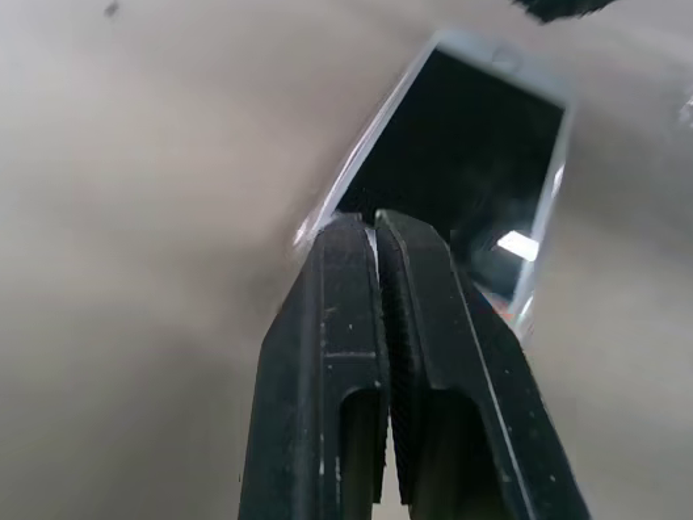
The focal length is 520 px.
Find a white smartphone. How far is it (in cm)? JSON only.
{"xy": [505, 107], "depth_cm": 19.2}
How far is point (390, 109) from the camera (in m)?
0.179
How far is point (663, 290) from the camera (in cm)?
15.5
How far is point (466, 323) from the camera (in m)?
0.064
